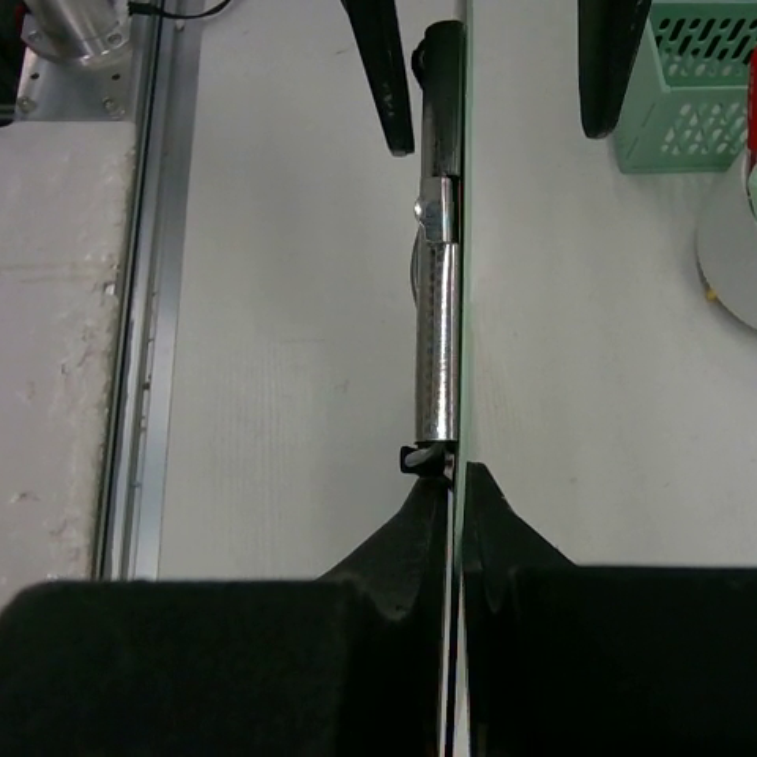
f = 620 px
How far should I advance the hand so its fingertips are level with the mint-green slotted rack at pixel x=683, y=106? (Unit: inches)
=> 14.1 inches
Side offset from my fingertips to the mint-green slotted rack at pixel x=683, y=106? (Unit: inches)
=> 6.5 inches right
